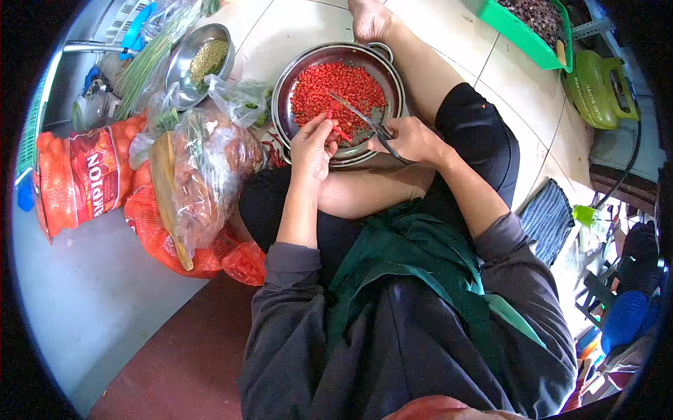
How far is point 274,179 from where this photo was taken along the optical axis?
48.6cm

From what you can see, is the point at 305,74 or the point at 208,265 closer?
the point at 305,74

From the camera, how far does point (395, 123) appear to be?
31.7 centimetres

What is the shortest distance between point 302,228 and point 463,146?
30.3cm

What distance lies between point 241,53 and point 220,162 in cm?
33.3

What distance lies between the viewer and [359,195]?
412mm

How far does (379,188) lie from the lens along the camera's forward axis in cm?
41.8

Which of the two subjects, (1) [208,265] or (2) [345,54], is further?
(1) [208,265]

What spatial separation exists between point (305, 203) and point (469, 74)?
0.486m

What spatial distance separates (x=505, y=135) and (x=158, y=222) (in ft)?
2.675

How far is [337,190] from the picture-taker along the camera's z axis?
400 mm

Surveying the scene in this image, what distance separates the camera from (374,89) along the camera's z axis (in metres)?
0.411

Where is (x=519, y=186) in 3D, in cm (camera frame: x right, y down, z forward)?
(46.9, -7.9, 42.6)

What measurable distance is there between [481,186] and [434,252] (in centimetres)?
14.3

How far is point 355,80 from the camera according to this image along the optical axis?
408 millimetres

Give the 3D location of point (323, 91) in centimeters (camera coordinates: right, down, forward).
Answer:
(-4.3, -27.3, 41.2)

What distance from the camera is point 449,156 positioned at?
0.290m

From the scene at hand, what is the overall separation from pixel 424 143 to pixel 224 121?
39.8 cm

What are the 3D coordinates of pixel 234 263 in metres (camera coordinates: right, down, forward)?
(-0.289, 0.127, 0.513)

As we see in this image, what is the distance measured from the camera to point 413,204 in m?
0.419
